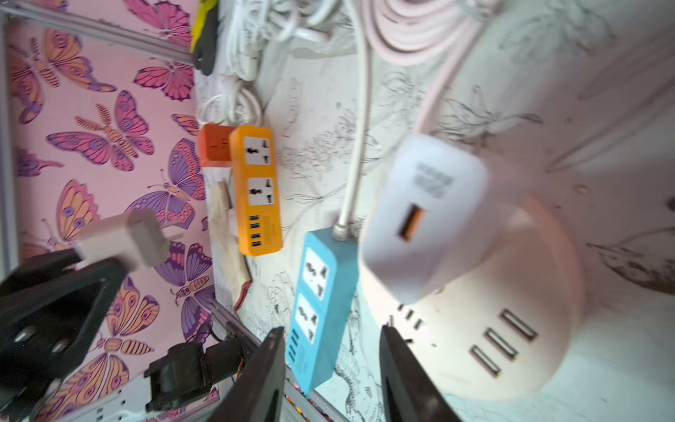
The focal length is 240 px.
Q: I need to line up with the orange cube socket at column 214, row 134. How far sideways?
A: Left: 0.205 metres.
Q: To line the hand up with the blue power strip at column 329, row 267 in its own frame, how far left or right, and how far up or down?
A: Left: 0.003 metres and down: 0.045 metres.
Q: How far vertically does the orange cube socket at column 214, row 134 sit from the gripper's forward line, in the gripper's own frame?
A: Up: 0.009 metres.
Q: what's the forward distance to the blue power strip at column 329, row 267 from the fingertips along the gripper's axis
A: About 0.096 metres.
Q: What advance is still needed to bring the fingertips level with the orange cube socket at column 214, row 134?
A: About 0.355 metres.
